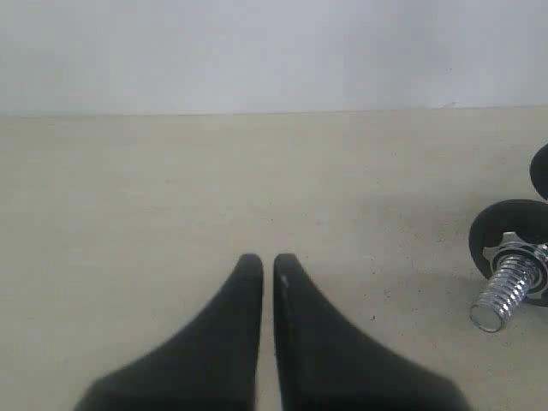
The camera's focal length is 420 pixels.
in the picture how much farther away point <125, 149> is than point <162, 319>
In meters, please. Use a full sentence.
Relative to the camera, point <125, 149> is deeper than point <162, 319> by 0.246 m.
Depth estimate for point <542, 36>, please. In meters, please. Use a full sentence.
Point <542, 36> is at a depth of 0.629 m.
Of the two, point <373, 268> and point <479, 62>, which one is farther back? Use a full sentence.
Of point <373, 268> and point <479, 62>, the one with the larger depth is point <479, 62>.
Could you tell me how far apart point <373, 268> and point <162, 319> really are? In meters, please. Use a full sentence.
The segment joining point <373, 268> and point <162, 319> has a length of 0.189 m.
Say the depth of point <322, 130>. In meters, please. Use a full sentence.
The estimated depth of point <322, 130> from the camera is 0.631 m.
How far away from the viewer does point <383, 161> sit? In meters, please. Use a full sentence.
The distance from the camera to point <383, 161> is 0.551 m.
